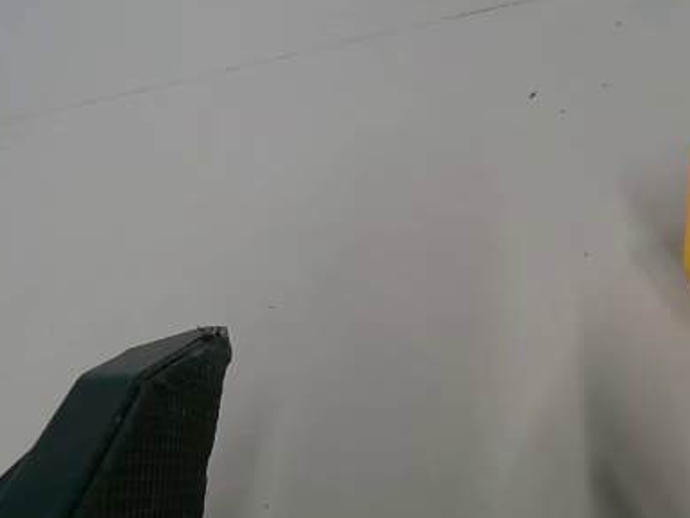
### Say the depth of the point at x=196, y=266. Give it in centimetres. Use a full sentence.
The range from the camera to the point at x=196, y=266 is 20.8 centimetres.

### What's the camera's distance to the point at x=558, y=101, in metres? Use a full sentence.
The camera is separated from the point at x=558, y=101 by 0.231 metres.

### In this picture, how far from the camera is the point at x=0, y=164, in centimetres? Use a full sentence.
The range from the camera to the point at x=0, y=164 is 29.5 centimetres.

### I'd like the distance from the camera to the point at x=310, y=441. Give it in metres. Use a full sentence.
Relative to the camera, the point at x=310, y=441 sits at a depth of 0.150 metres.

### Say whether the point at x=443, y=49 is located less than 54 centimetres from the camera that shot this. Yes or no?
yes

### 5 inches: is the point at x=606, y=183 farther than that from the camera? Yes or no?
yes

